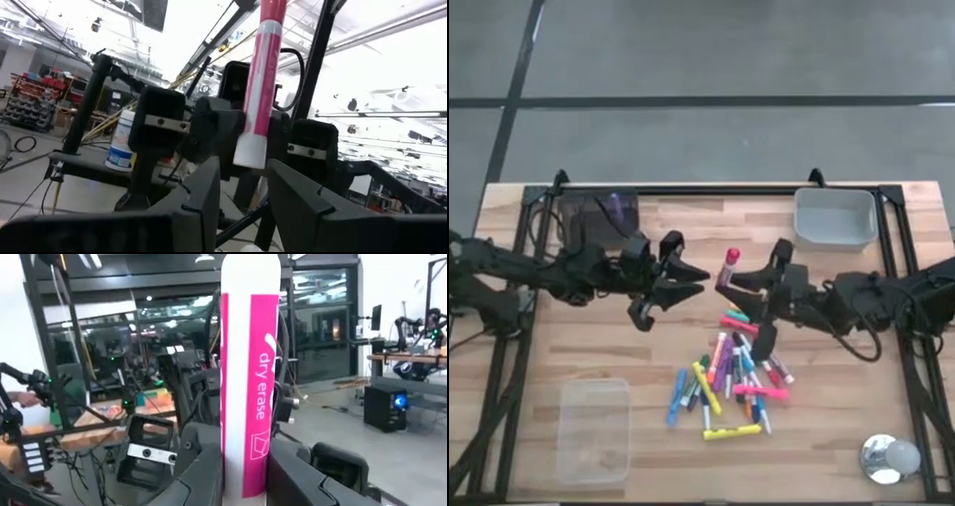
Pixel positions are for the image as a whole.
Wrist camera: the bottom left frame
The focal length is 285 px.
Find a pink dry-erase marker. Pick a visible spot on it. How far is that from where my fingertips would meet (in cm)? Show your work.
Where the fingertips would meet: pixel (249, 457), depth ≈ 10.9 cm
Pink dry-erase marker: pixel (248, 385), depth ≈ 8.1 cm
Ahead = object depth − fingertip depth = 8.1 − 10.9 = -2.8 cm
Right of the fingertips ≈ -0.3 cm
Down from the fingertips ≈ -2.5 cm
Straight-line distance = √(ahead² + right² + down²) = √((-2.8)² + (-0.3)² + (-2.5)²) = 3.8 cm
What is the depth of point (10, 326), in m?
3.156
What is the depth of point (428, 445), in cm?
278.7
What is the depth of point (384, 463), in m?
2.560
